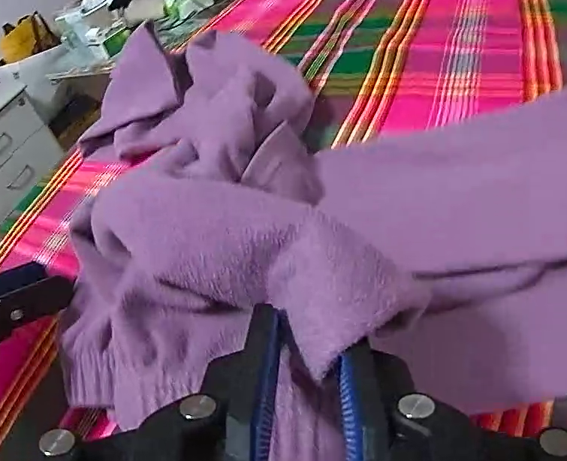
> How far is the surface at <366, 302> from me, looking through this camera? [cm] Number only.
11.6
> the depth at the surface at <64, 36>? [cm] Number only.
120.2
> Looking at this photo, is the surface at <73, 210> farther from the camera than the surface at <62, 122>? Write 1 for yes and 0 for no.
0
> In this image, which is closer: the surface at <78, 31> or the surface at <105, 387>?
surface at <105, 387>
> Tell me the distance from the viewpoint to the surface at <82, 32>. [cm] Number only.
108.5
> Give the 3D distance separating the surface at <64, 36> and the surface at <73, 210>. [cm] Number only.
111.5
